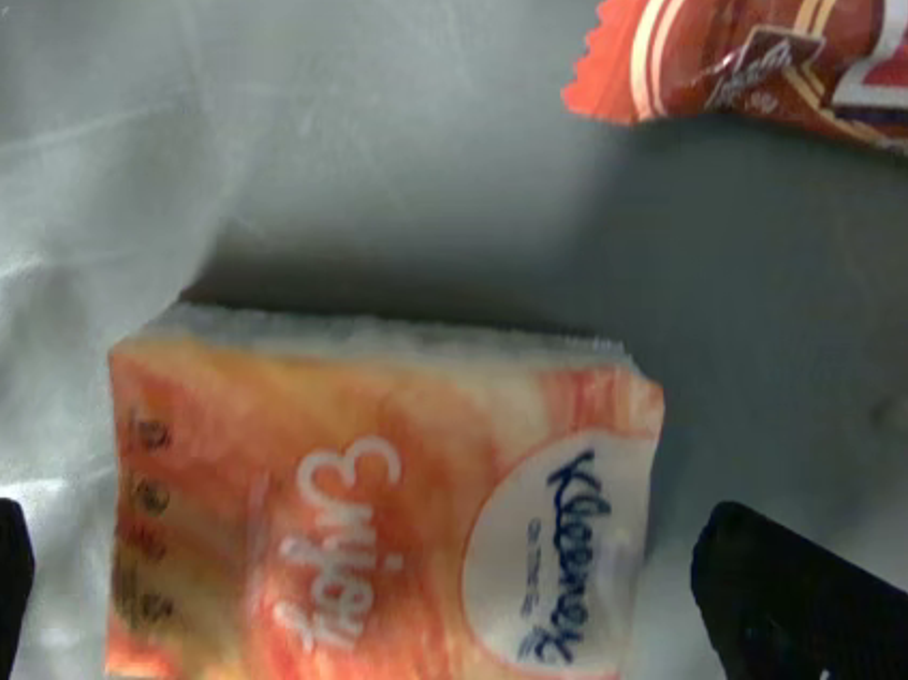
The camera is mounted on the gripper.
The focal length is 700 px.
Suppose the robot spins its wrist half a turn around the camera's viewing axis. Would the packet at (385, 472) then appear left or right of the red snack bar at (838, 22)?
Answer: right
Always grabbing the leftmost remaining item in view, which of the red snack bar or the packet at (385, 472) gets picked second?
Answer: the red snack bar
